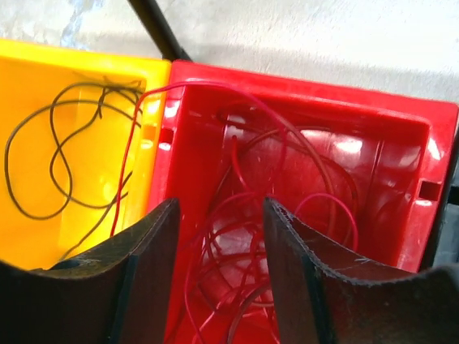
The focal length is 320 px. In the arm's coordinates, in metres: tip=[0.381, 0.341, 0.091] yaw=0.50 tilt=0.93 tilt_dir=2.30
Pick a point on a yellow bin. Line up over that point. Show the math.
Yellow bin: pixel (18, 77)
Spot straight below the gripper: (249, 195)
Offset right in the picture: about -0.125 m
Offset up in the picture: about 0.071 m
Picture right, in the arm's axes = (cos(yaw), sin(yaw)) = (cos(0.50), sin(0.50)) = (0.878, 0.479)
Picture up, in the arm's axes = (-sin(yaw), cos(yaw)) = (-0.479, 0.878)
Move = offset right * picture right + offset up * picture up = -0.125 * (0.878, 0.479) + 0.071 * (-0.479, 0.878) = (-0.144, 0.002) m
Goal = tip + move = (0.381, 0.341) + (-0.144, 0.002) = (0.237, 0.343) m
Length of the move = sqrt((-0.144)^2 + 0.002^2) = 0.144 m
Lined up to begin with (within 0.02 m)? 0.144 >= 0.02, so no
